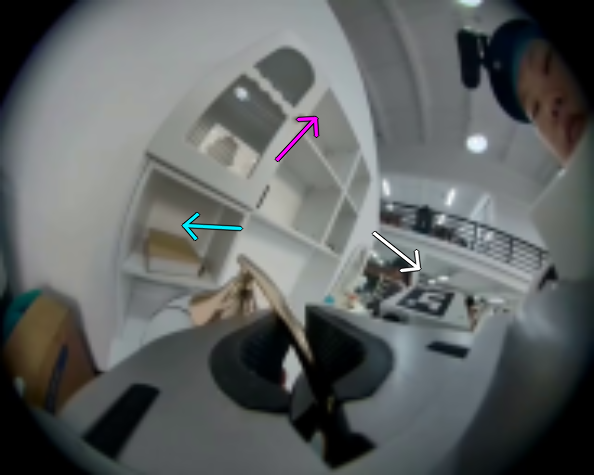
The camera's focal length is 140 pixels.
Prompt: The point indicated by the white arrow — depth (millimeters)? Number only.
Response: 3122

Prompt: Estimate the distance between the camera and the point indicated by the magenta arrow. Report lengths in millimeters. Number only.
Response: 634

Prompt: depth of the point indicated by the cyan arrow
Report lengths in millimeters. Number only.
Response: 455

